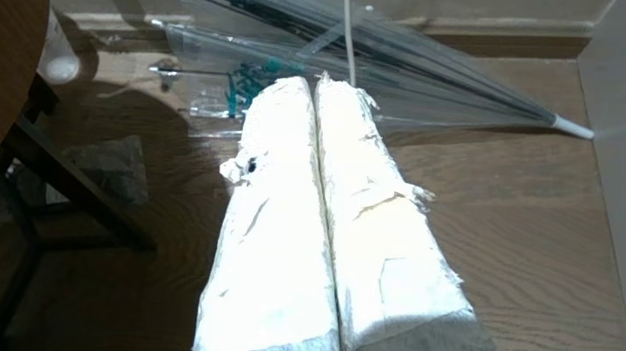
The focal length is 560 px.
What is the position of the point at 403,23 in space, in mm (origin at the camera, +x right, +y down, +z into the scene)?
(128, -218, 796)

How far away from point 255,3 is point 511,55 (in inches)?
15.72

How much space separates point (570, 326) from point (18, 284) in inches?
27.88

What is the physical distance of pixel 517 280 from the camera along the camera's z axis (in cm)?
75.9

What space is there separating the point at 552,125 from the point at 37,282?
0.737 m

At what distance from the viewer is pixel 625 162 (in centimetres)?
71.8

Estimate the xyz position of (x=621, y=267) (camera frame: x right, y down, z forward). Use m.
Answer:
(0.384, 0.113, 0.742)

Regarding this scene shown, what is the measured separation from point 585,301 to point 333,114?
0.744m

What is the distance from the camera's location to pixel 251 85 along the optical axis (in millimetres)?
757

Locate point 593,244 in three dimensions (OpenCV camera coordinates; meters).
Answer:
(0.363, 0.089, 0.767)

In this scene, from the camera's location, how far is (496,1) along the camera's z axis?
748mm

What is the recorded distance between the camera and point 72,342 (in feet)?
2.366

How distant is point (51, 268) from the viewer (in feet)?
2.428

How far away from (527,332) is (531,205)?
16.3 cm

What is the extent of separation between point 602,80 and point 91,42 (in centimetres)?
73.7

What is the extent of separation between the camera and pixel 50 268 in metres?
0.740

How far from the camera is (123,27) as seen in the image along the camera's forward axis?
2.676 ft

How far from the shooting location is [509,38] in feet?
2.671
